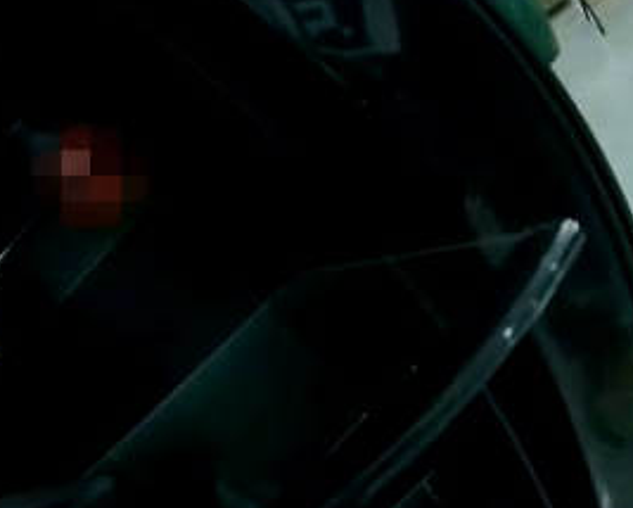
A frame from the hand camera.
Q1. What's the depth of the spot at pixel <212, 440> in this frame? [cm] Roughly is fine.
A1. About 38 centimeters

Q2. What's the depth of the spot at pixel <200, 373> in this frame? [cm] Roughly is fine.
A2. About 38 centimeters

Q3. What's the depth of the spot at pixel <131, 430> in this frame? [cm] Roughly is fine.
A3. About 34 centimeters

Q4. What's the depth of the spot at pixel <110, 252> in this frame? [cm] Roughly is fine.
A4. About 34 centimeters

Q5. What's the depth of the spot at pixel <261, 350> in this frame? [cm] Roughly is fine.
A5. About 40 centimeters

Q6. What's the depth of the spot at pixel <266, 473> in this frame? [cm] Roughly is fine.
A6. About 40 centimeters

